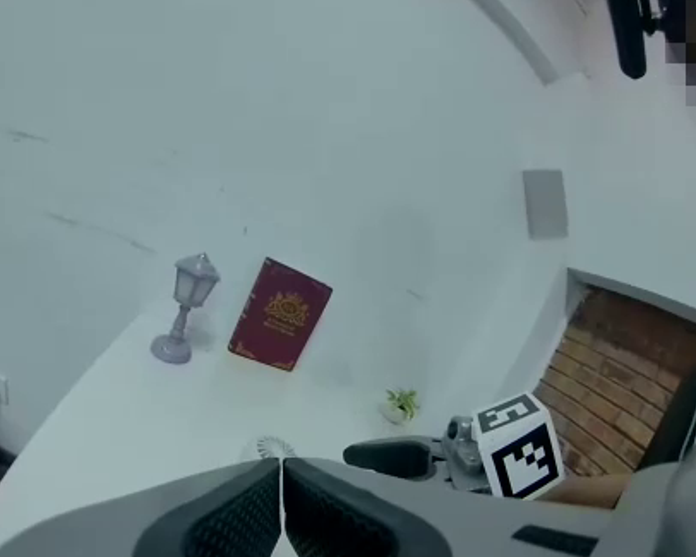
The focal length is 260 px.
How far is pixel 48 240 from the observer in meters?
0.328

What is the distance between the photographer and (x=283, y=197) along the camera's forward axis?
542mm

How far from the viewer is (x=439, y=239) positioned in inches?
28.75

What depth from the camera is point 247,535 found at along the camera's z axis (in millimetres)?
52

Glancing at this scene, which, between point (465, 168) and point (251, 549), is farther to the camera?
point (465, 168)

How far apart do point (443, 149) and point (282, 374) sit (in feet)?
2.310

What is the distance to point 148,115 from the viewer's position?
1.307 ft

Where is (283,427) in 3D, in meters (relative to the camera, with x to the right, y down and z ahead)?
(-0.093, 0.233, 0.352)

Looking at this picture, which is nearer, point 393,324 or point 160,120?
point 160,120

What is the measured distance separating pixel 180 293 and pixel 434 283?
0.639 metres

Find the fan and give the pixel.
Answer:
[271,451]

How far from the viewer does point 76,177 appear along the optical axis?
0.346m

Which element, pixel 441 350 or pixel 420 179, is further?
pixel 441 350

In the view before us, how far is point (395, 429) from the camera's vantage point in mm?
567

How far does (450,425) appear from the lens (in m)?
0.235

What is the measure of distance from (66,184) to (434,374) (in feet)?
3.623

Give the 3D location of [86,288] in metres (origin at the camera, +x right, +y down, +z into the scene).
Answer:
(-0.543, -0.008, 0.377)

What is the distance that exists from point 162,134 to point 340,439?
26.91 inches
